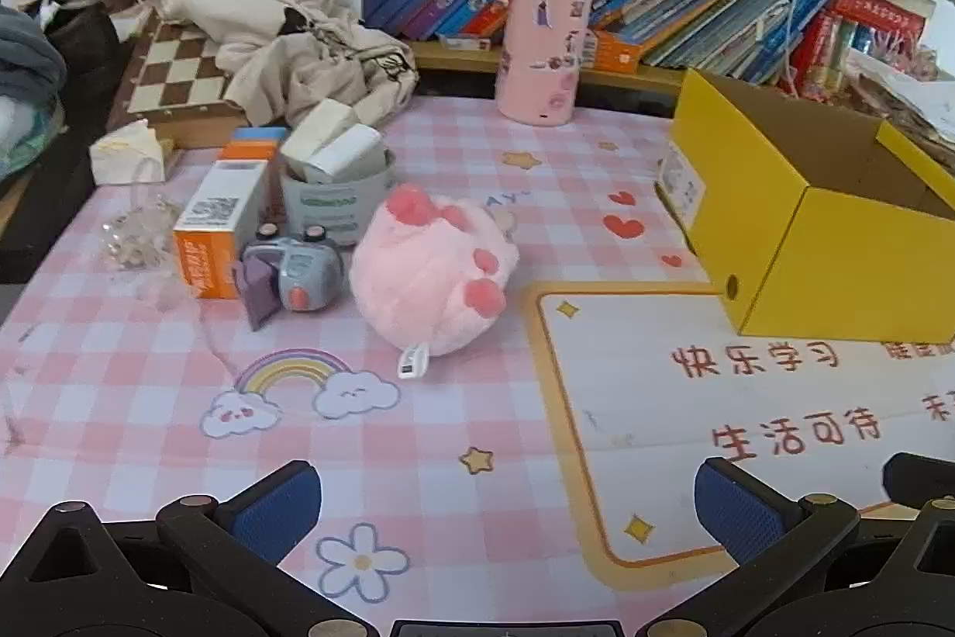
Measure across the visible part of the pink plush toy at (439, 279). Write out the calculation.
True span ~ 8.3 cm
Opposite edges: (354, 250), (505, 302)
Span in pixels = sqrt((505 - 354)**2 + (302 - 250)**2) = 160 px
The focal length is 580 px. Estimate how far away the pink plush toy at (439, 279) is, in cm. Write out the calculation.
Depth = focal length * true span / span in pixels = 580 * 8.3 / 160 = 30.1 cm
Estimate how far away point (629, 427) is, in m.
0.307
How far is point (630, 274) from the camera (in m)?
0.413
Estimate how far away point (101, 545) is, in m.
0.069
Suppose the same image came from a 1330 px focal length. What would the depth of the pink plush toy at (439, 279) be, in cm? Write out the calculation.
Depth = focal length * true span / span in pixels = 1330 * 8.3 / 160 = 69.0 cm
